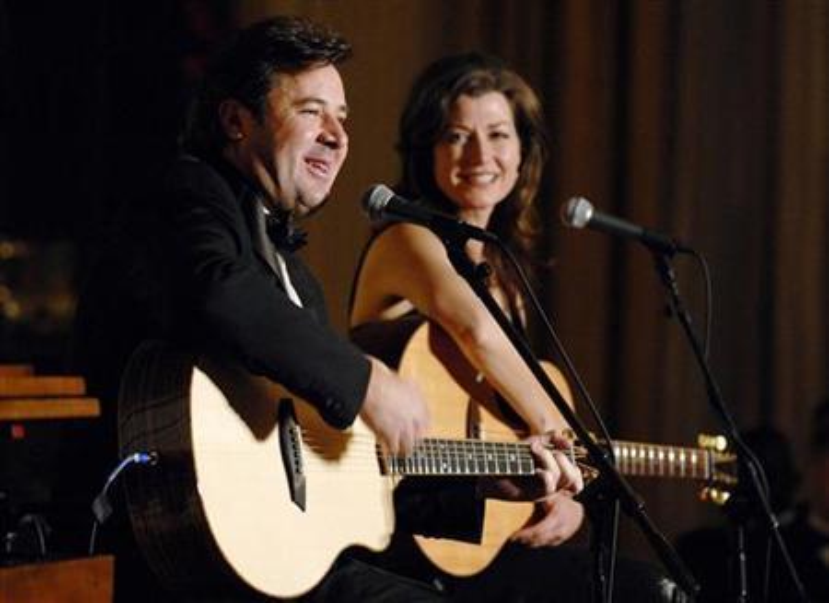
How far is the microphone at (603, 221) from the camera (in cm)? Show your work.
Edge pixels: (571, 197), (692, 253)
True size across the line of sight ~ 25.7 cm
Size in pixels = sqrt((692 - 571)**2 + (253 - 197)**2) = 133 px
Focal length ~ 3150 px
Distance = focal length * true size / size in pixels = 3150 * 25.7 / 133 = 608.7 cm
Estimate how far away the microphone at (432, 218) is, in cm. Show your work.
Edge pixels: (370, 186), (498, 244)
True size across the line of sight ~ 24.3 cm
Size in pixels = sqrt((498 - 370)**2 + (244 - 186)**2) = 141 px
Distance = focal length * true size / size in pixels = 3150 * 24.3 / 141 = 542.9 cm
